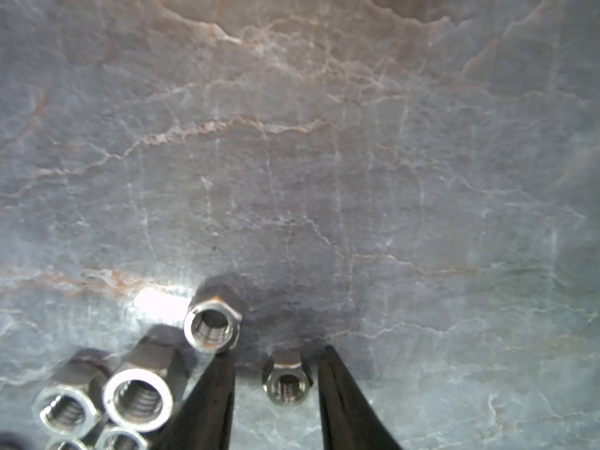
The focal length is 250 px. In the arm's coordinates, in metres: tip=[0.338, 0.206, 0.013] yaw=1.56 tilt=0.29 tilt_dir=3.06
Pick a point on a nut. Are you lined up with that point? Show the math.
Nut: at (213, 317)
Spot straight below the gripper: (275, 363)
Offset right in the image ≈ -0.023 m
Offset up in the image ≈ 0.018 m
Image right, in the arm's axes = (cos(yaw), sin(yaw)) = (cos(1.56), sin(1.56)) = (0.011, 1.000)
Image up, in the arm's axes = (-sin(yaw), cos(yaw)) = (-1.000, 0.011)
Move = offset right × image right + offset up × image up = -0.023 × (0.011, 1.000) + 0.018 × (-1.000, 0.011) = (-0.018, -0.023) m
Target = tip + move = (0.338, 0.206) + (-0.018, -0.023) = (0.320, 0.183) m
Distance to move = √((-0.018)² + (-0.023)²) = 0.029 m
Lined up (within 0.02 m)? 0.029 ≥ 0.02, so no
